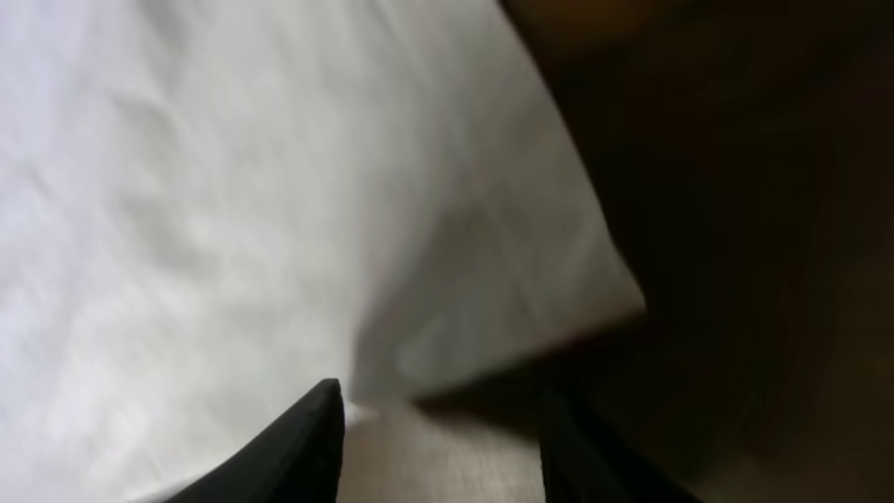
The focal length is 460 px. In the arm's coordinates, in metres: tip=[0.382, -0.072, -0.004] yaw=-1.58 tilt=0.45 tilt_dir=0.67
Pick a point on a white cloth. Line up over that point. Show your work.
White cloth: at (296, 193)
Going straight down, the gripper lands at: (452, 400)
Error right in the image ≈ -0.039 m
Error up in the image ≈ 0.047 m
Image right, in the arm's axes = (cos(yaw), sin(yaw)) = (cos(-1.58), sin(-1.58)) = (-0.009, -1.000)
Image up, in the arm's axes = (-sin(yaw), cos(yaw)) = (1.000, -0.009)
Move = error right × image right + error up × image up = -0.039 × (-0.009, -1.000) + 0.047 × (1.000, -0.009) = (0.047, 0.039) m
New position = tip + move = (0.382, -0.072) + (0.047, 0.039) = (0.429, -0.033) m
Length of the move = √(0.047² + 0.039²) = 0.061 m
Lined up before the move (within 0.02 m)? 0.061 ≥ 0.02, so no
